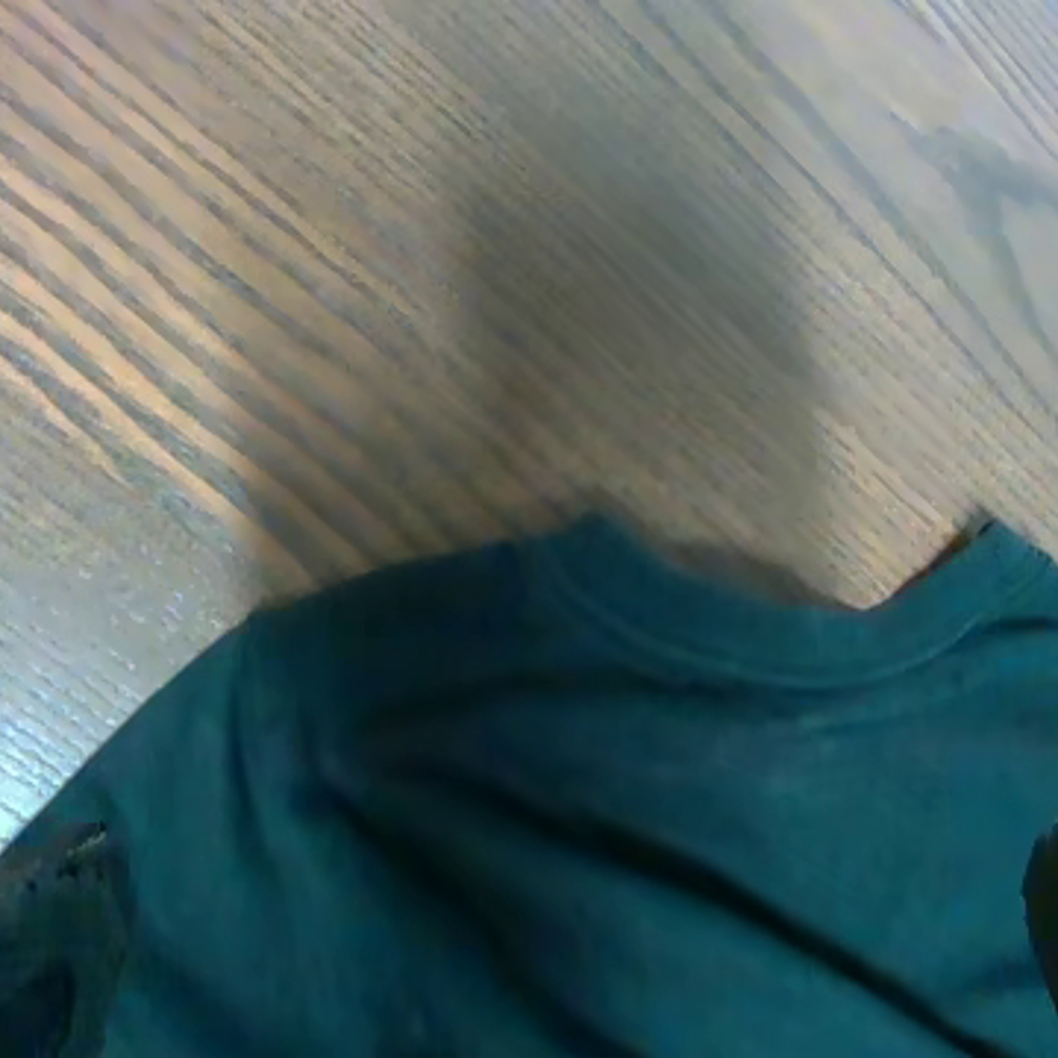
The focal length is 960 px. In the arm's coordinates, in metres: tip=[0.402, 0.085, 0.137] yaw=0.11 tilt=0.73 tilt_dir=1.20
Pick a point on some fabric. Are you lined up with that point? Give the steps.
Fabric: pixel (553, 803)
Spot straight below the gripper: (347, 767)
Offset right in the image ≈ 0.052 m
Offset up in the image ≈ -0.010 m
Image right, in the arm's axes = (cos(yaw), sin(yaw)) = (cos(0.11), sin(0.11)) = (0.994, 0.110)
Image up, in the arm's axes = (-sin(yaw), cos(yaw)) = (-0.110, 0.994)
Move = offset right * image right + offset up * image up = 0.052 * (0.994, 0.110) + (-0.010) * (-0.110, 0.994) = (0.053, -0.004) m
Goal = tip + move = (0.402, 0.085) + (0.053, -0.004) = (0.455, 0.081) m
Distance to move = sqrt(0.053^2 + (-0.004)^2) = 0.053 m
Lined up (within 0.02 m)? 0.053 >= 0.02, so no
